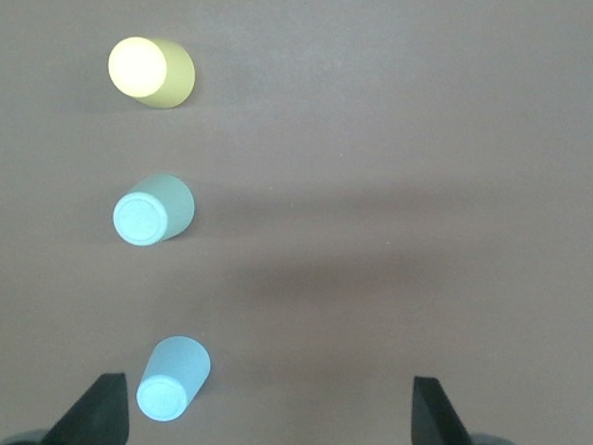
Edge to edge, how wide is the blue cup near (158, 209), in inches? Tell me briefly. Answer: The blue cup near (158, 209) is approximately 2.7 in in width.
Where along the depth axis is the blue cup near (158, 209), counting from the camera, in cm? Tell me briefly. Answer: The blue cup near (158, 209) appears at a camera distance of 49.6 cm.
